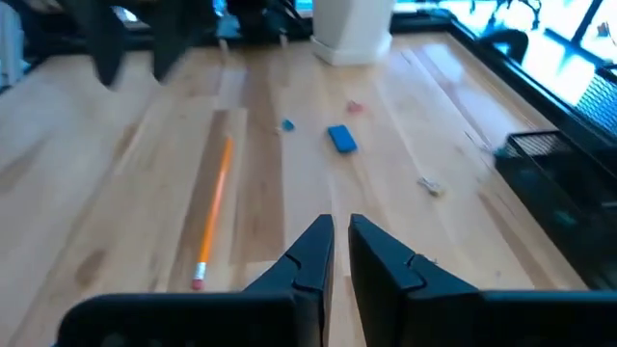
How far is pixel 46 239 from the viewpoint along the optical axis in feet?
0.865

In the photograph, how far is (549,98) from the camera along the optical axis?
0.379 metres

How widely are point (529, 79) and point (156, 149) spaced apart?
47.8 centimetres

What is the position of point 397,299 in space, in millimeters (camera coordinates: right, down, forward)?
(17, 25, 63)

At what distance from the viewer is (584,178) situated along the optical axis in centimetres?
27.6

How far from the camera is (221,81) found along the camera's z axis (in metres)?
0.467

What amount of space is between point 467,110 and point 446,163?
0.115 metres

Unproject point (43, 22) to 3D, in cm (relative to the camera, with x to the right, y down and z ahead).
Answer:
(-44.9, -25.1, 51.7)

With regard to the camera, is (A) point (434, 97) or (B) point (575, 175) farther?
(A) point (434, 97)

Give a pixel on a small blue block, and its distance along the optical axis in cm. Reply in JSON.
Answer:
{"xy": [341, 139], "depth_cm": 34.7}

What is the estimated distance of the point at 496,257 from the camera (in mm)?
242

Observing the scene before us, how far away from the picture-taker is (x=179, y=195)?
0.298 meters

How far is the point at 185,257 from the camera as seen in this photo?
9.78 inches

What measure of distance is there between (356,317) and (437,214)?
119 mm

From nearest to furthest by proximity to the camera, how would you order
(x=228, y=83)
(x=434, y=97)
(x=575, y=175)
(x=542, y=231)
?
(x=542, y=231)
(x=575, y=175)
(x=434, y=97)
(x=228, y=83)

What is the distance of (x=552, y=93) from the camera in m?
0.386

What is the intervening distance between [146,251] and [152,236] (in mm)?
15
